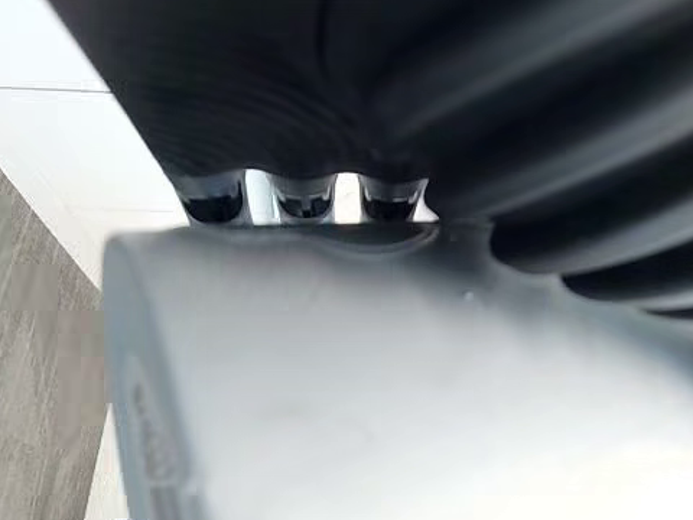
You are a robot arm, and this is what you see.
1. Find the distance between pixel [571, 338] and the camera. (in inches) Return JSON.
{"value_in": 2.6}
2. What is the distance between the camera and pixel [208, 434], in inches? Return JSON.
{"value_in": 2.1}
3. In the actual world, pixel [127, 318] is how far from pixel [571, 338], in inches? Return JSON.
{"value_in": 2.6}
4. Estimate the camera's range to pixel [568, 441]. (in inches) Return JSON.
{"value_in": 2.3}
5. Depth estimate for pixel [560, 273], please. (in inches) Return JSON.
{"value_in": 2.5}
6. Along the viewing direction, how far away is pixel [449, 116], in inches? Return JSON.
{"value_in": 2.1}
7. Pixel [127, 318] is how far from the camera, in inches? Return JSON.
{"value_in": 2.6}
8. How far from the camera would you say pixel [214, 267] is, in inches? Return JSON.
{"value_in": 2.6}
